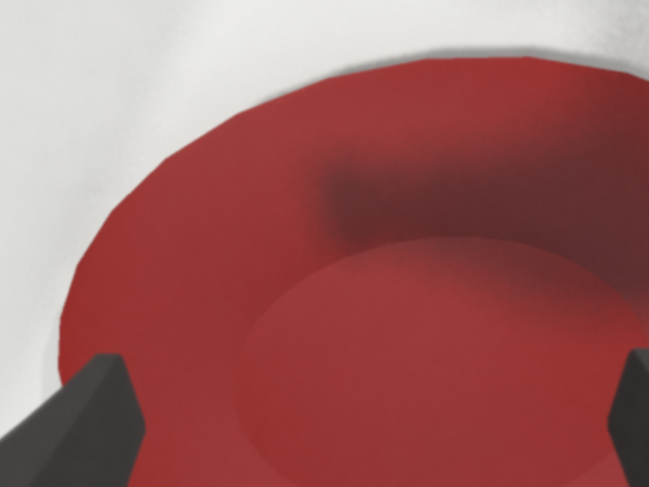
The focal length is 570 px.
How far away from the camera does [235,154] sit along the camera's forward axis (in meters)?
0.15

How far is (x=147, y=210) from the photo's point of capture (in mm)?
156

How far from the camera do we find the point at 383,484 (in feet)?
0.79

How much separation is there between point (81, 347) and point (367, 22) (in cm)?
13.3

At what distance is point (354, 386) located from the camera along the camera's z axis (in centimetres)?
20.6

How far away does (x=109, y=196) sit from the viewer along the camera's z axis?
6.76 inches

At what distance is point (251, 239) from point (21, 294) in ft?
0.29

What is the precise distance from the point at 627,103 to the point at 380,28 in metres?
0.06

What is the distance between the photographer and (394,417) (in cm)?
21.5

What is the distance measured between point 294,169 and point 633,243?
0.10 meters

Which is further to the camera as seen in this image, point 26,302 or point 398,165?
point 26,302

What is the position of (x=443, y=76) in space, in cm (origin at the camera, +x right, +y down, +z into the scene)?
(2.7, -3.8, 13.0)

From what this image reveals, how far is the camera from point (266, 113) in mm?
138

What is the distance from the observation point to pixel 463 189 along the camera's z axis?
0.15 meters

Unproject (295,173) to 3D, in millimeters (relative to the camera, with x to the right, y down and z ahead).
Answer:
(-7, -18, 150)

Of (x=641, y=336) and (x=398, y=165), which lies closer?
(x=398, y=165)

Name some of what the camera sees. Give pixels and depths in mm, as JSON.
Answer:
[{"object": "plate", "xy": [437, 317], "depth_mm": 186}]
